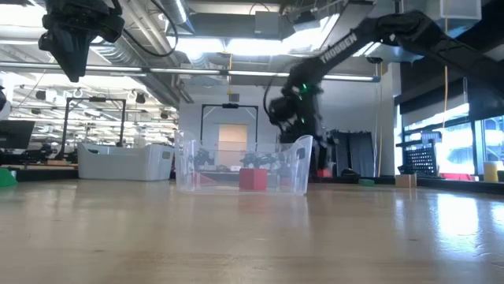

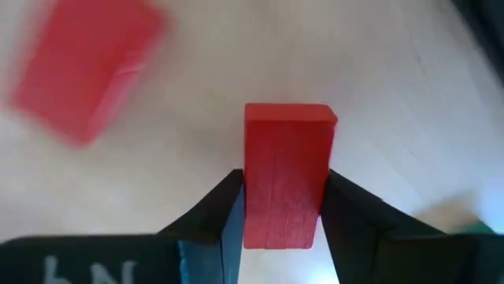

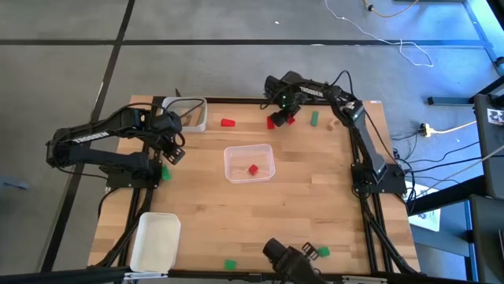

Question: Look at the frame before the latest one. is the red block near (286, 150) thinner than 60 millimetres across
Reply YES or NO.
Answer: YES

